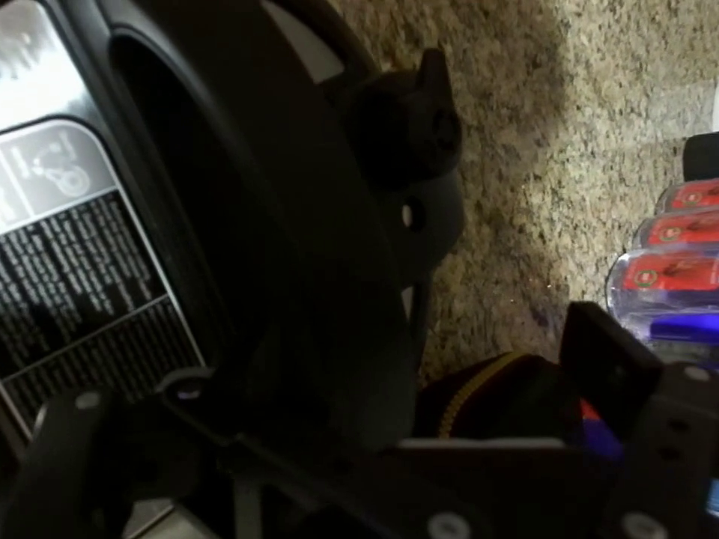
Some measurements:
How far off is the desk at (499, 171) from whoever took this picture? No need to be exact. -> about 0.35 meters
Checking: how far is the surface at (567, 75) from my camera right now? No need to be exact. -> about 0.41 meters
Estimate depth: the surface at (562, 143). No need to be exact. -> about 0.41 meters
Estimate how far from the lens the surface at (141, 436) is. No need to be exact. -> about 0.10 meters
Tell me whether the surface at (688, 288) is closer to the camera than the surface at (703, 402). Return a boolean. -> false
